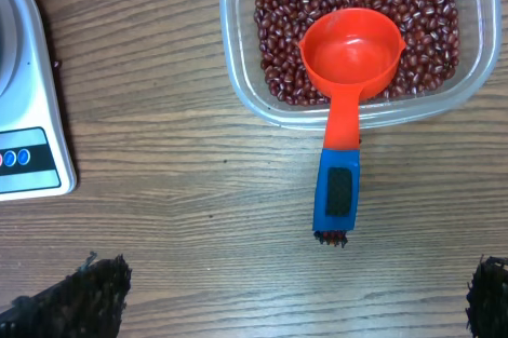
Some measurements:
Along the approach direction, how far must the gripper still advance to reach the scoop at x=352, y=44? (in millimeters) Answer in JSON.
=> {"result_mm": 183}
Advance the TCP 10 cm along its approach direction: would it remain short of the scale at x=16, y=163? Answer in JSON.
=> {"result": true}
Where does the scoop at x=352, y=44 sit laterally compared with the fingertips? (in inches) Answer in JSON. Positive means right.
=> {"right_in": 1.3}
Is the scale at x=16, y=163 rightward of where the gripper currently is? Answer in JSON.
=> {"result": false}
